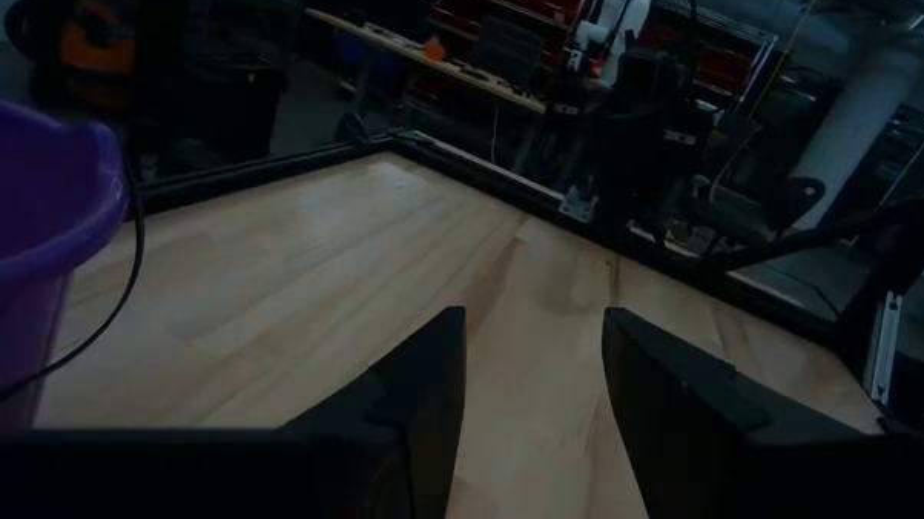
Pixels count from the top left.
(1) In the tool frame, what's the up-or-down component of the offset to the purple bucket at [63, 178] from the tool axis?
Solution: 1.8 centimeters up
(2) how far do I still have to push forward to be even with the purple bucket
Solution: roughly 7.9 centimeters
(3) How far left/right must the TCP travel to sit in line with the purple bucket?
Solution: 16.7 centimeters to the left
